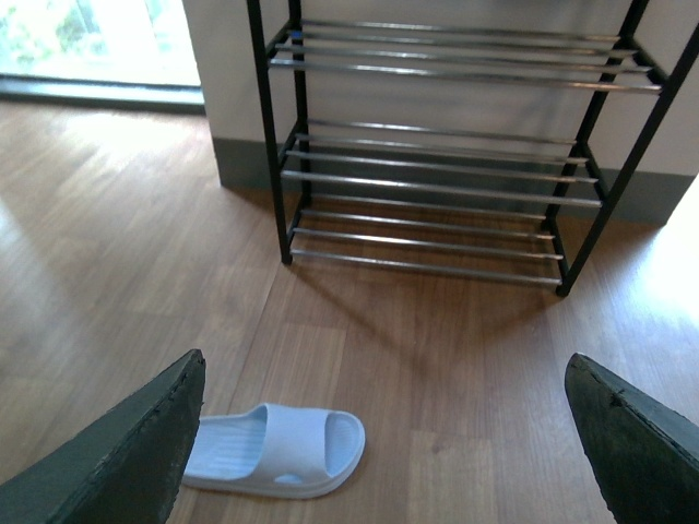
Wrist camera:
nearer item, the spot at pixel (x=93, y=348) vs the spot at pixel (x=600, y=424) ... The spot at pixel (x=600, y=424).
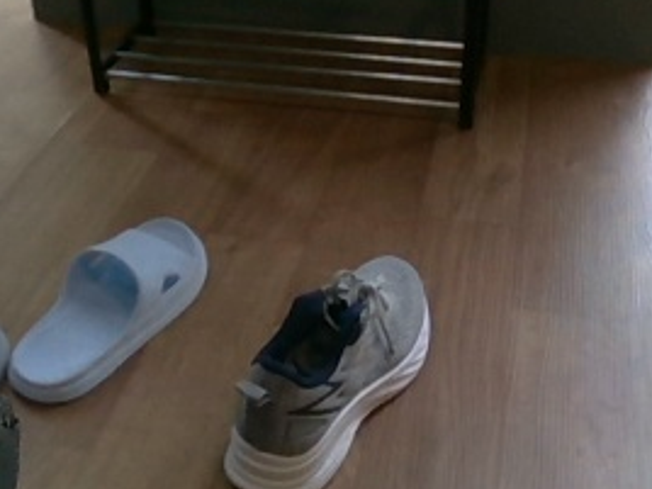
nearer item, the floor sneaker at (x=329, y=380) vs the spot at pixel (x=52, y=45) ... The floor sneaker at (x=329, y=380).
